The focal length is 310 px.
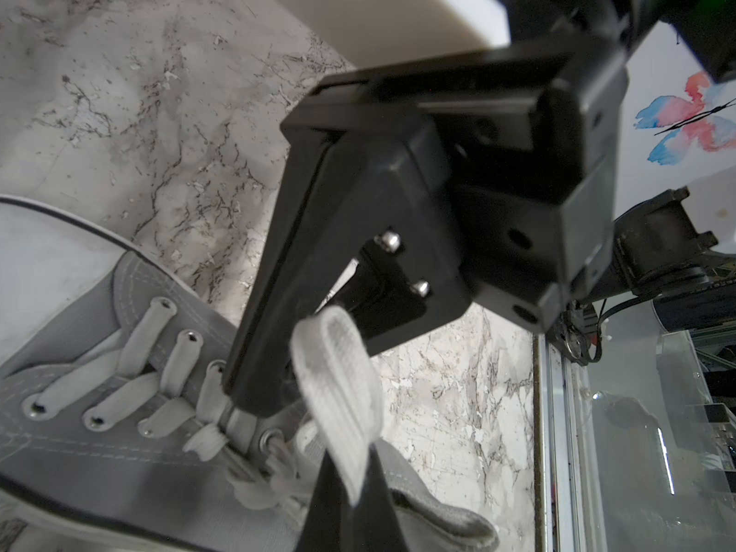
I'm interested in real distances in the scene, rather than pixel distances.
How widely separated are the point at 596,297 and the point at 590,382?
0.10 meters

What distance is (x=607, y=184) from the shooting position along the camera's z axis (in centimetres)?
6.9

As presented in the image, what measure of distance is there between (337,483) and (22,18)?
270 millimetres

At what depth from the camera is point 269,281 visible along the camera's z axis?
7.9 cm

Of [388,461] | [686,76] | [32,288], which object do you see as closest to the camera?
[32,288]

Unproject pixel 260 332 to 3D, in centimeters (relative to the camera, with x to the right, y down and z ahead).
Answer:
(-2.8, 1.4, 7.8)

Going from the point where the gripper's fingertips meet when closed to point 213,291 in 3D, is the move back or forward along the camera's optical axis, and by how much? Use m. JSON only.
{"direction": "forward", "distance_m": 0.075}

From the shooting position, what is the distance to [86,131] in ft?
0.52

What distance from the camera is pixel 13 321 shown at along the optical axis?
8.9 centimetres

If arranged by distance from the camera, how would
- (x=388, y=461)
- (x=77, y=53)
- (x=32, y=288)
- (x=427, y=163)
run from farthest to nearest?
(x=77, y=53) > (x=388, y=461) > (x=32, y=288) > (x=427, y=163)

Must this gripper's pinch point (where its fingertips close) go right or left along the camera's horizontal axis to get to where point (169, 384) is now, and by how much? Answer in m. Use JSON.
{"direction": "left", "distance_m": 0.064}

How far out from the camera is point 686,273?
0.32m

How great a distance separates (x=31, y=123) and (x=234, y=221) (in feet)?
0.34

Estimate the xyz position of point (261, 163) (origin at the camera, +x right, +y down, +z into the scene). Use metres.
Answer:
(-0.078, -0.076, 0.221)

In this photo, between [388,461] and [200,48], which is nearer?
[388,461]

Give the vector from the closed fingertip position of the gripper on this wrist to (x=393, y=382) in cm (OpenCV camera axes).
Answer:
(2.4, 1.9, 12.7)

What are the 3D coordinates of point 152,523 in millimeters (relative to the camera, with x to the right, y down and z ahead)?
(-77, 83, 104)

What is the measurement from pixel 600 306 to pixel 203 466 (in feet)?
1.62

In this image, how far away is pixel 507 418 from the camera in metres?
0.28

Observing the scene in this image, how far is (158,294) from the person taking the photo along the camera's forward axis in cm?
11.7

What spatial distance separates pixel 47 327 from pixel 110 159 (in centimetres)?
10.8

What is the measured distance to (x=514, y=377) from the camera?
310 mm

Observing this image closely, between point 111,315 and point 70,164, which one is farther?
point 70,164

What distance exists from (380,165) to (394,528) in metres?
0.07

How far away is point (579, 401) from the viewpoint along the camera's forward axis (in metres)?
0.36

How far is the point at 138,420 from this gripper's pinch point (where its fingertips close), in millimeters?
76

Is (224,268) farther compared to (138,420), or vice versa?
(224,268)
